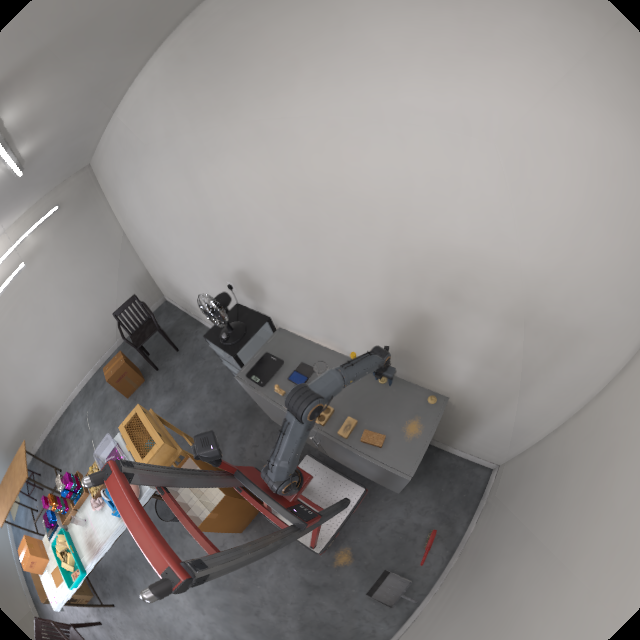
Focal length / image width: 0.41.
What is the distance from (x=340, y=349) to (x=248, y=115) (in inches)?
50.76

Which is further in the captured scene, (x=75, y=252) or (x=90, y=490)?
(x=75, y=252)

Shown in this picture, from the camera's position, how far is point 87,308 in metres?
2.843

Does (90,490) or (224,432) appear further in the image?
(224,432)

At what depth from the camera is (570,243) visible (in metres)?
0.424

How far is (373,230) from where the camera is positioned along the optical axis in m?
0.820

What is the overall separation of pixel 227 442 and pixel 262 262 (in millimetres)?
1682

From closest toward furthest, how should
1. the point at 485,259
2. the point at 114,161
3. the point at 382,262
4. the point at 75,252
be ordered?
1. the point at 485,259
2. the point at 382,262
3. the point at 114,161
4. the point at 75,252

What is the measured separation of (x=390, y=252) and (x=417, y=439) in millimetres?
876

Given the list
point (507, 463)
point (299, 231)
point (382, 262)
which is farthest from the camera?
point (507, 463)

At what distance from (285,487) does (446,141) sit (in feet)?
4.087

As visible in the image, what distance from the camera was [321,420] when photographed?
4.171ft

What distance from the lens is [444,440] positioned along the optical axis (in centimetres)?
159.2

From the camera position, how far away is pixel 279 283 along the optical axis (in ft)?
4.641

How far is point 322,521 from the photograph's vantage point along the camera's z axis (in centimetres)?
97.4

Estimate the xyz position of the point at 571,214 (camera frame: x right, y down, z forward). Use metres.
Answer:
(0.612, -0.257, 0.380)

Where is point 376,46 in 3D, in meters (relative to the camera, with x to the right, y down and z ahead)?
(0.137, -0.665, 0.366)

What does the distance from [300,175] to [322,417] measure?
1.119 metres

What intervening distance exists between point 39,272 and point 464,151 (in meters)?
4.530

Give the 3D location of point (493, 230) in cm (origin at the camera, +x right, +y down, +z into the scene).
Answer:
(46.9, -24.2, 56.4)

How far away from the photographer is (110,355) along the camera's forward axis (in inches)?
131.18

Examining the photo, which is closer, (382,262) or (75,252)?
(382,262)

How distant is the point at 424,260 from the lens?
78.1cm
